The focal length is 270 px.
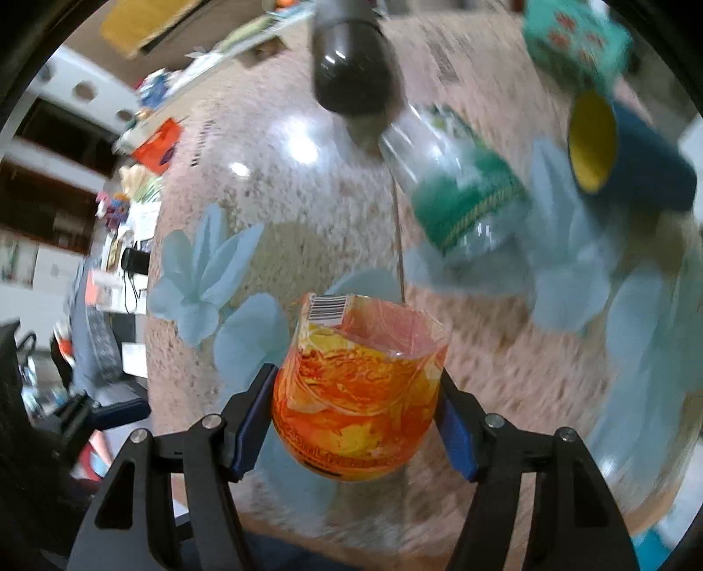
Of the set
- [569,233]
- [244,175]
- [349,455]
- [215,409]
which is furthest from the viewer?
[244,175]

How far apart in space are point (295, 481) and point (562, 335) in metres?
0.24

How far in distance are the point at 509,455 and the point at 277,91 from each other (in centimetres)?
40.2

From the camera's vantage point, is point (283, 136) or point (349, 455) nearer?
point (349, 455)

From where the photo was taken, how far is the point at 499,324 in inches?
6.28

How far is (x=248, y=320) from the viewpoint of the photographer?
0.23m

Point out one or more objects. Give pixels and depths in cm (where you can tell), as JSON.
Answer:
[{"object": "dark cylinder", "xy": [352, 70], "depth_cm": 15.9}, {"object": "bench", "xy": [308, 198], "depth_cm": 22.0}, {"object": "clear bottle", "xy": [462, 198]}, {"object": "blue cup", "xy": [633, 154]}]

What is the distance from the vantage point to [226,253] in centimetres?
24.5

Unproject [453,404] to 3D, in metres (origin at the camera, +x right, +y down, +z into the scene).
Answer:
(0.035, 0.038, 0.086)

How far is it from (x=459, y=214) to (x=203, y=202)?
0.940 ft

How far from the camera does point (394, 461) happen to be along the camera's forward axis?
0.09m

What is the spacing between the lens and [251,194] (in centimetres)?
24.4

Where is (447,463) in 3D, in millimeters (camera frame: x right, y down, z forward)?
(66, 117, 157)

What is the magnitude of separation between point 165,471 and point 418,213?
0.16 metres

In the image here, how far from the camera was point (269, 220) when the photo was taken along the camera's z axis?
23.1 centimetres

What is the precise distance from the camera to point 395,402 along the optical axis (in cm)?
8.7

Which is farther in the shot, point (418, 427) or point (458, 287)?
point (458, 287)

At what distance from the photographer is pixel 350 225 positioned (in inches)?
8.00
